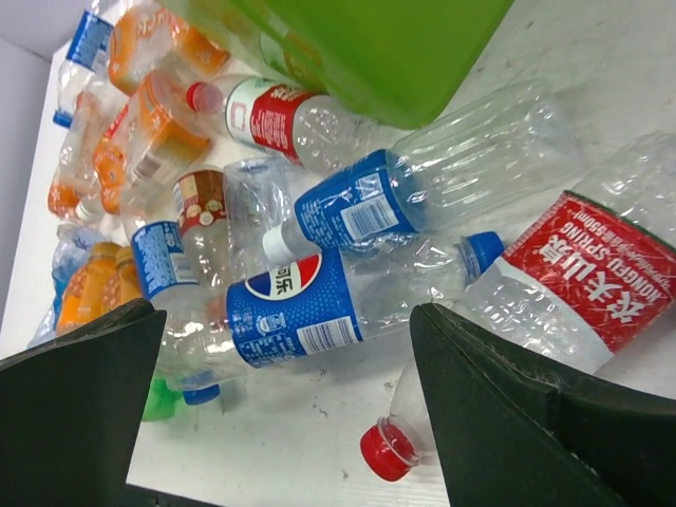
> If we drive the gripper forward 30 millimetres, do the fingertips go past the point where they'd be even with the bottle seen at [637, 231]?
no
> Is a rightward move of the bottle seen at [637, 231] required to bring it in line with the stationary gripper?
no
